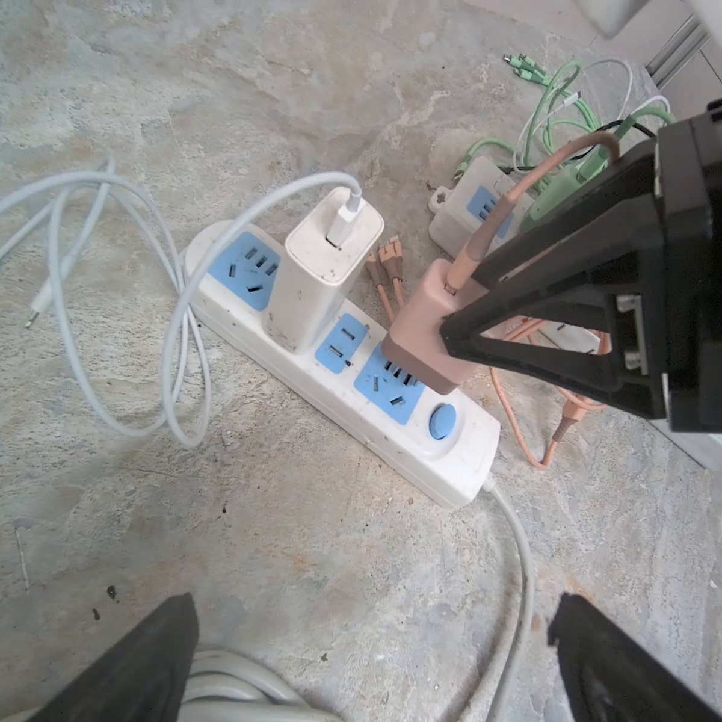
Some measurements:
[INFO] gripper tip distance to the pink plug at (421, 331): 11.1 cm
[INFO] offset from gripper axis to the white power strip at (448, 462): right: 4.0 cm, then down: 4.2 cm
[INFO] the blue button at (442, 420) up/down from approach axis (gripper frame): down: 2.7 cm
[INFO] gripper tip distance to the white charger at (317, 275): 10.7 cm
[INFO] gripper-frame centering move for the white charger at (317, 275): left: 2.0 cm, then up: 5.3 cm
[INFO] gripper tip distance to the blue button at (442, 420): 13.2 cm
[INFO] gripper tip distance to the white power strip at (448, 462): 12.4 cm
